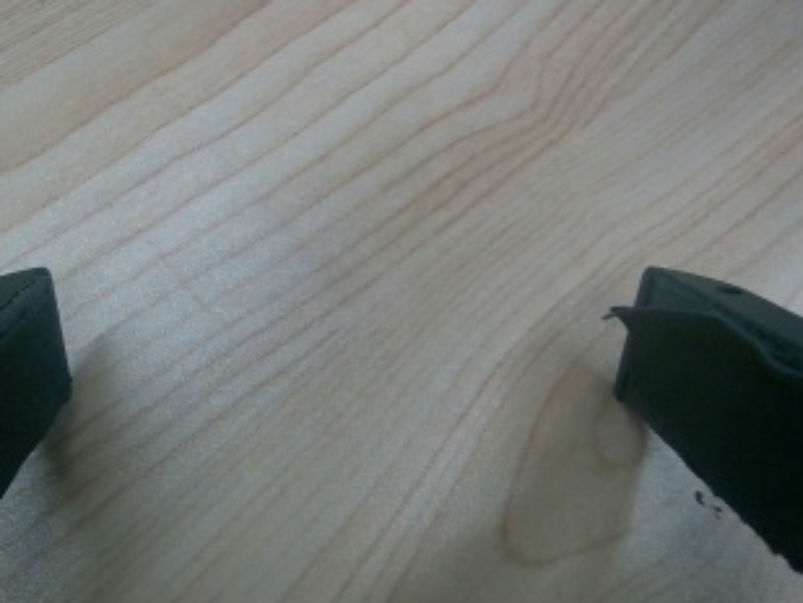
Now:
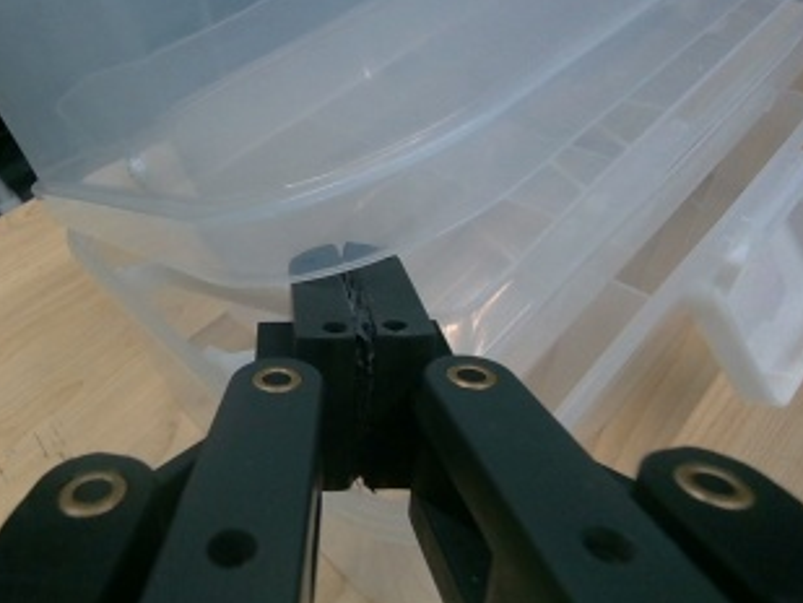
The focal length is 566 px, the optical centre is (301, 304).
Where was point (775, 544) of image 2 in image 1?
on the gripper
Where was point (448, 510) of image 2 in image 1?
on the gripper
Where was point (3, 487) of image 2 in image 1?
out of view
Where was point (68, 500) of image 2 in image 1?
on the gripper
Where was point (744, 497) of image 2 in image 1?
on the gripper
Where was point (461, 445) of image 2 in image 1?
on the gripper
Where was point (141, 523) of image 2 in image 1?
on the gripper
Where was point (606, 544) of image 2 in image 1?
on the gripper
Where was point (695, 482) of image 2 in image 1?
on the gripper
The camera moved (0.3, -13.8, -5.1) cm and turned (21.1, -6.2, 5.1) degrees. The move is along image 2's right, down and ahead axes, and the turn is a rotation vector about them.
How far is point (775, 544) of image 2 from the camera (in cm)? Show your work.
Same point in image 1: it moves with the camera, so can't triangulate
Depth ≈ 5.2 cm
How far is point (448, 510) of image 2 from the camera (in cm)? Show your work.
Same point in image 1: it moves with the camera, so can't triangulate
Depth ≈ 7.9 cm
